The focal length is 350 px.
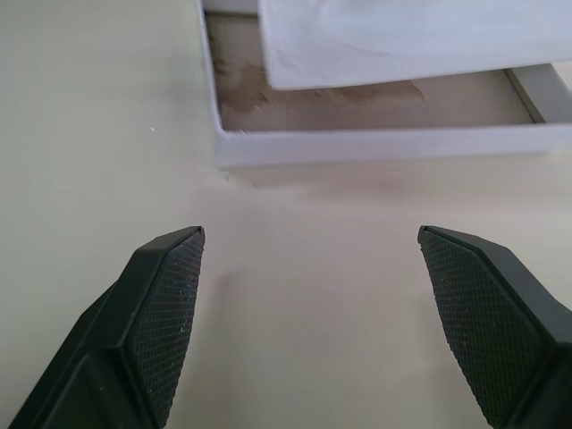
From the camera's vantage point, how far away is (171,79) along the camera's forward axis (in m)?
0.157

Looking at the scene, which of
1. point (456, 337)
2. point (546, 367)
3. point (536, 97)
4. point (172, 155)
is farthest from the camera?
point (536, 97)

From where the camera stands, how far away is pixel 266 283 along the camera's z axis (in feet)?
0.399

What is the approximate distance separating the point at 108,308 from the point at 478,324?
0.071 metres

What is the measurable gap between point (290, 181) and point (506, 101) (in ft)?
0.457

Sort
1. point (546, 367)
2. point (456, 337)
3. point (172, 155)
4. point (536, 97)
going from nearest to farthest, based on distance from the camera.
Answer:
point (546, 367), point (456, 337), point (172, 155), point (536, 97)

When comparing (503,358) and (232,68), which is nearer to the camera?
(503,358)

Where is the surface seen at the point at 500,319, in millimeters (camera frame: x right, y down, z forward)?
(41, 20, 65)

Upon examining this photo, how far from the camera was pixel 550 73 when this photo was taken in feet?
0.653

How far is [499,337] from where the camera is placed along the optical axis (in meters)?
0.066

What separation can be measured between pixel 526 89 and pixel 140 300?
0.230 meters

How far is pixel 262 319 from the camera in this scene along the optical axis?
111 millimetres

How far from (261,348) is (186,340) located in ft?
0.090

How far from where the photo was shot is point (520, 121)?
0.189 meters

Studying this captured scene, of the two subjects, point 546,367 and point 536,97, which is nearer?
point 546,367

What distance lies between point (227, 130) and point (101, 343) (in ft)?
0.370

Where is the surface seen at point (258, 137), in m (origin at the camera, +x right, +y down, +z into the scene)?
(-0.009, -0.029, 0.134)

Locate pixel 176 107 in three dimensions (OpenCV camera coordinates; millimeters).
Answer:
(-45, -46, 152)

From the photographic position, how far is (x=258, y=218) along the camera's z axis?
0.138 metres

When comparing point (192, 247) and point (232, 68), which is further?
point (232, 68)

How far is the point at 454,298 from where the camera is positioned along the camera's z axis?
8.1 cm

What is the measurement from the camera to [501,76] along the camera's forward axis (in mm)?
204

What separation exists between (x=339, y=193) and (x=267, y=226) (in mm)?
35
